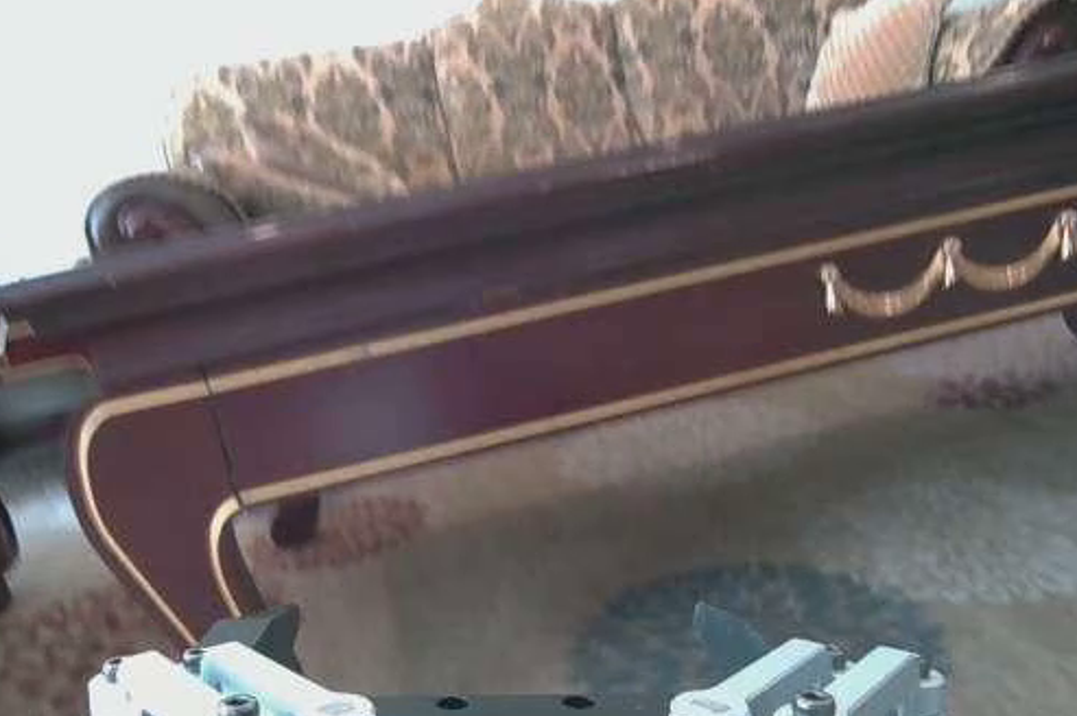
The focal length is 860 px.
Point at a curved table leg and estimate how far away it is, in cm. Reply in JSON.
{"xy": [149, 476], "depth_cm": 64.9}
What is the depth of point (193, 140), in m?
2.268
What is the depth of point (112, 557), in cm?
66.4
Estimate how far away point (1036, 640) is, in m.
0.801
